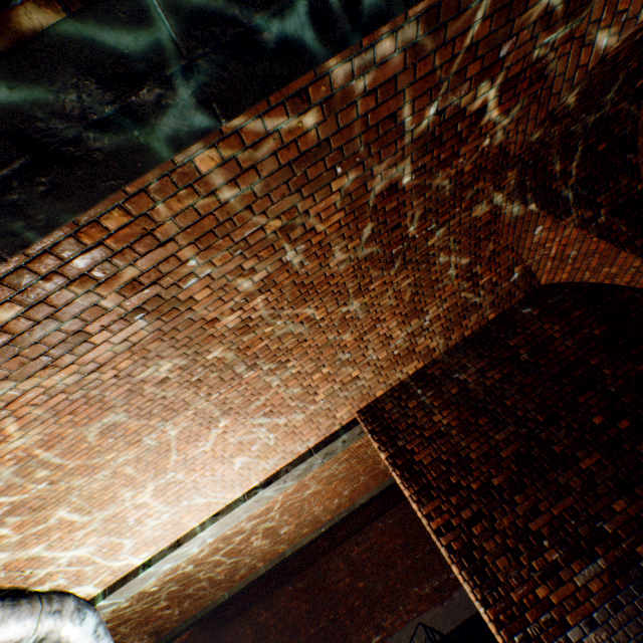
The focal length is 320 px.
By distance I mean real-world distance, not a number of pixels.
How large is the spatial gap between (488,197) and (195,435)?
455 centimetres

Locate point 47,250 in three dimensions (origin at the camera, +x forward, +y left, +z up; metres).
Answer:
(1.78, 1.51, 0.39)

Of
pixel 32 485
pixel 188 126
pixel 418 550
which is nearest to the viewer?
pixel 188 126

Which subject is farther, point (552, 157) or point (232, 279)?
point (552, 157)

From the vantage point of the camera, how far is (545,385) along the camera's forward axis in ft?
14.6

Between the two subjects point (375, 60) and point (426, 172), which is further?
point (426, 172)

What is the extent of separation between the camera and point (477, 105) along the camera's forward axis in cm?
270

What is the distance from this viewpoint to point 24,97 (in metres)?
1.27

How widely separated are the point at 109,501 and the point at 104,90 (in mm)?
4601

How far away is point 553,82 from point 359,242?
88.3 inches

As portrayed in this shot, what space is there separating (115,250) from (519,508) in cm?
486

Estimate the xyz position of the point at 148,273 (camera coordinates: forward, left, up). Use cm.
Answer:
(224, 121, 33)

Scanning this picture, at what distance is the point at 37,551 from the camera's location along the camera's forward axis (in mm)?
4043

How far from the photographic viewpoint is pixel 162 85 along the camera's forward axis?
1.43m

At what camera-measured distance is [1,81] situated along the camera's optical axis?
1.21 metres

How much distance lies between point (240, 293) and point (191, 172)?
3.94 ft

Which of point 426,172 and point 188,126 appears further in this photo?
point 426,172

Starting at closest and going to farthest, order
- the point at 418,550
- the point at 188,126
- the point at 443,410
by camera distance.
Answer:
the point at 188,126 < the point at 443,410 < the point at 418,550

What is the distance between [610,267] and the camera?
4680 mm

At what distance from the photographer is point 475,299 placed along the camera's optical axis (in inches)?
190

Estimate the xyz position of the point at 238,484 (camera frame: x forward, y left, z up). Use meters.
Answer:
(4.93, 1.27, -2.50)

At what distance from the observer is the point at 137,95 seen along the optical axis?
4.64 ft

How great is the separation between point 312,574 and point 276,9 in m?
15.8
